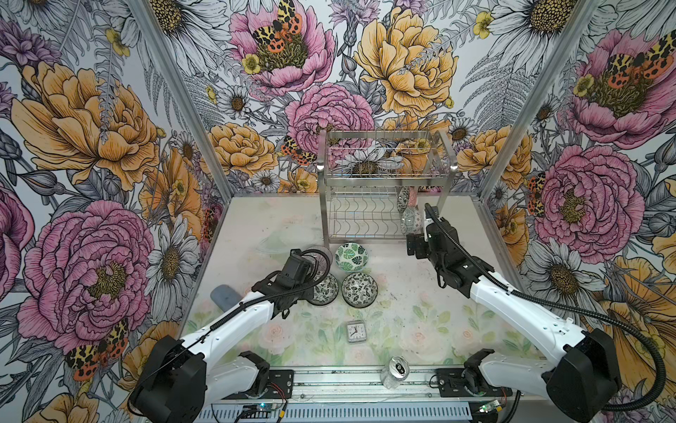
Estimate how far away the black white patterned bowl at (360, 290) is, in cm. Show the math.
Edge pixels: (341, 290), (378, 290)
Actual size ≈ 12.1 cm
Apparent size = 378 − 341 = 37 px
Focal length ≈ 270 px
Distance from the camera = focal length × actual size / apparent size = 270 × 12.1 / 37 = 88.3 cm
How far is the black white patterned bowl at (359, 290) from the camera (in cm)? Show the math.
Edge pixels: (359, 272), (359, 307)
Actual size ≈ 11.4 cm
Apparent size = 307 − 272 = 35 px
Distance from the camera = focal length × actual size / apparent size = 270 × 11.4 / 35 = 87.9 cm
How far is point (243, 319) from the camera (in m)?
0.52
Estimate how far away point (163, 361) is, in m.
0.41
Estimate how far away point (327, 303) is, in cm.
84.5
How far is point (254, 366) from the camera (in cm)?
63.4
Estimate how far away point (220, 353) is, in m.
0.47
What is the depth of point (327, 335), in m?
0.84
